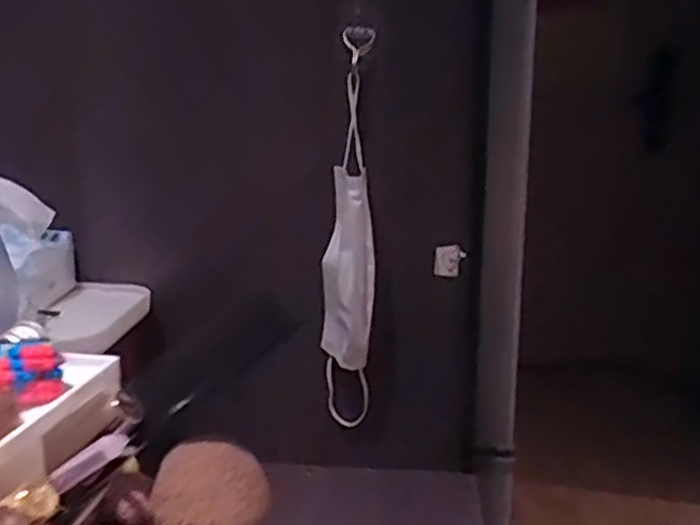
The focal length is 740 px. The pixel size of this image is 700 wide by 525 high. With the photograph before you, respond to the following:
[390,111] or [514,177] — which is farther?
[514,177]

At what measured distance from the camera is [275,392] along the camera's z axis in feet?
2.22

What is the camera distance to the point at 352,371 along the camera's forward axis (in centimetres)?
66.1

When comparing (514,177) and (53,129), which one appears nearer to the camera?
(53,129)

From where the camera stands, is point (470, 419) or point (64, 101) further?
point (470, 419)

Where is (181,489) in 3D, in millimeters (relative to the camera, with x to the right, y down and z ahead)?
(-70, 94, 308)

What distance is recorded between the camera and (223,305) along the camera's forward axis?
2.168 ft

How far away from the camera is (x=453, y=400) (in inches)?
29.20

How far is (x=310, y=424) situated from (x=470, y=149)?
297mm

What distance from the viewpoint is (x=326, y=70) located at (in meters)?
0.59

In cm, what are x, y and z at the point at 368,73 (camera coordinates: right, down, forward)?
(1.5, -15.5, 60.8)

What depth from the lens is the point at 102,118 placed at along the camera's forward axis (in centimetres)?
61.9

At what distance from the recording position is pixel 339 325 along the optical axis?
2.069 feet

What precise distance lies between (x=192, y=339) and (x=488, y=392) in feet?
1.00

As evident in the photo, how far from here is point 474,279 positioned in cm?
72.6

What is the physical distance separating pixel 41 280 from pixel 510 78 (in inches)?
17.48

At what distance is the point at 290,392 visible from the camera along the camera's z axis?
676 mm

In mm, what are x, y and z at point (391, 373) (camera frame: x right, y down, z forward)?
(38, 103, 682)

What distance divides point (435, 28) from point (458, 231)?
20.3 cm

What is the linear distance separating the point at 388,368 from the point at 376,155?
19.5 cm

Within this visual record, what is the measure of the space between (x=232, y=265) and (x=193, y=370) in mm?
109
